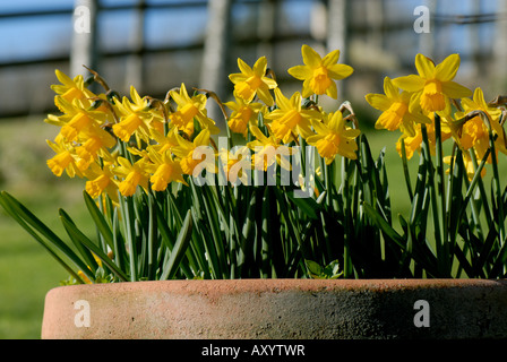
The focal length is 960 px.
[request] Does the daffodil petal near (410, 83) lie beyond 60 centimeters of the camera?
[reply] Yes
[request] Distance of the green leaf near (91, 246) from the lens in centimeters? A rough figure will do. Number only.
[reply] 85
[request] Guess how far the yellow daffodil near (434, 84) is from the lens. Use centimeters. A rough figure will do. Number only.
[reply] 78
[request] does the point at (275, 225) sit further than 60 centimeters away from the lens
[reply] Yes
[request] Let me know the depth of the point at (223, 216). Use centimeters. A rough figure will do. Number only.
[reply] 82
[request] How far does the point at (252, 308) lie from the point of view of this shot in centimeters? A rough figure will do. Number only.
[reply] 74
